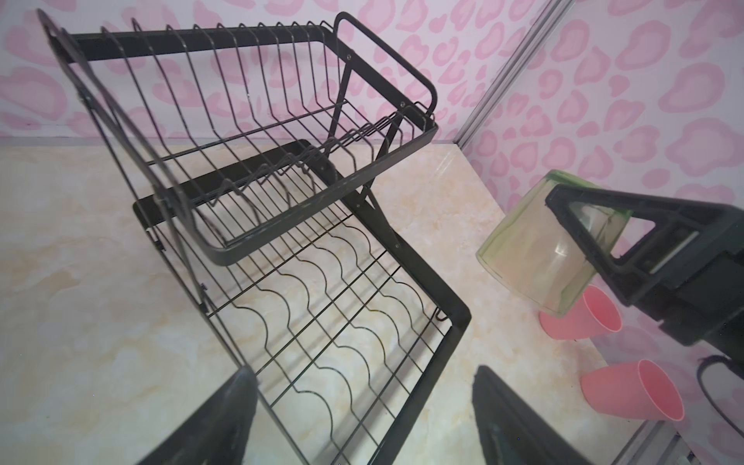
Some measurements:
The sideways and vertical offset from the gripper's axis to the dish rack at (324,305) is 2.3 inches to the left and 7.1 inches down.
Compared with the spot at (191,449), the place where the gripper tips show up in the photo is higher.
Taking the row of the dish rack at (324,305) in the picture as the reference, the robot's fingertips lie below it.
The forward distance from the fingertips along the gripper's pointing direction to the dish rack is 9.4 inches.
